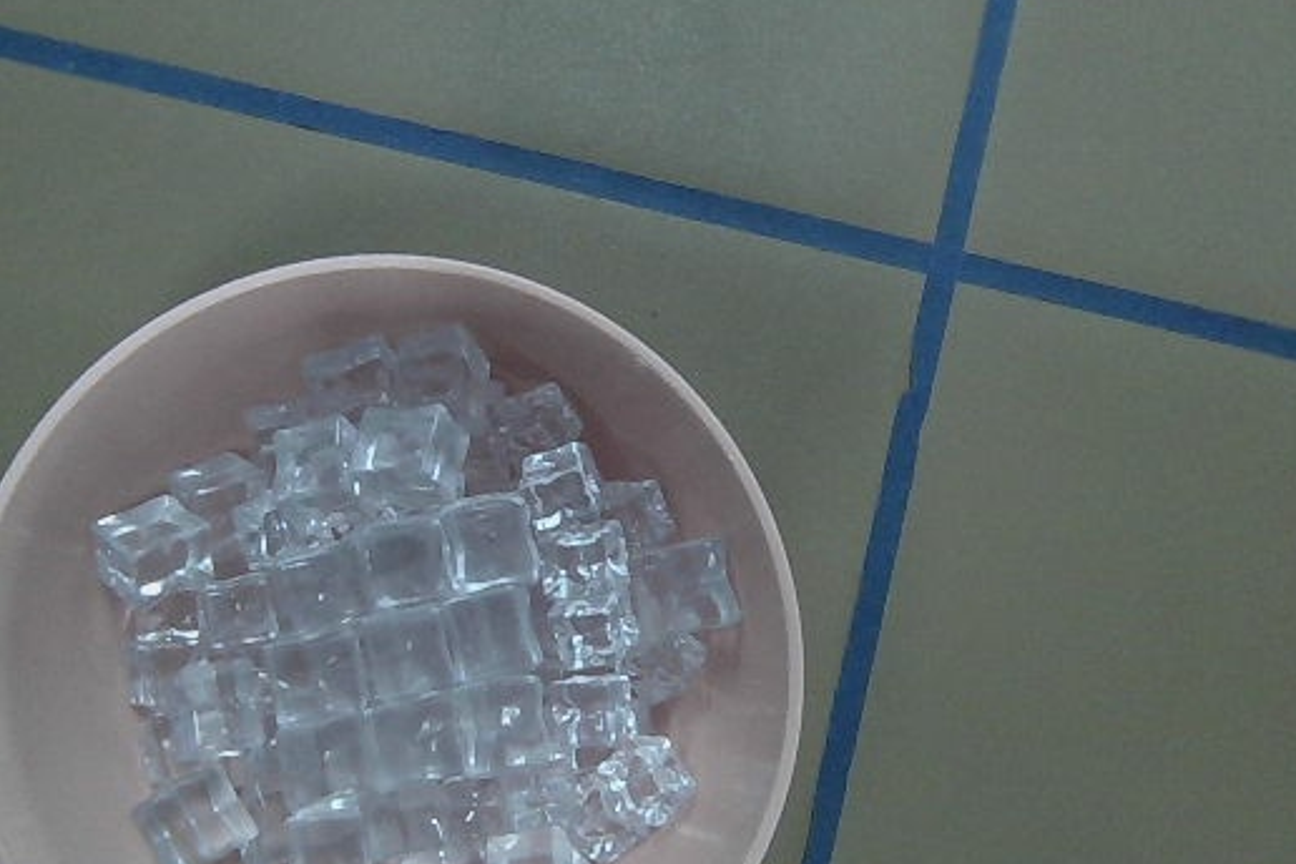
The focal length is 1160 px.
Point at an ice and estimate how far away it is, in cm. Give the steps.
Location: (194, 820)
Opposite edges: (149, 845), (237, 798)
Size in pixels = sqrt((237 - 149)**2 + (845 - 798)**2) = 100 px
Physical size ~ 2.7 cm
Distance = focal length * physical size / size in pixels = 1160 * 2.7 / 100 = 31.3 cm
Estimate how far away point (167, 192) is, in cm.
37.2
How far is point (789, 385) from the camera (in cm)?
37.9
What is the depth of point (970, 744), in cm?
37.9
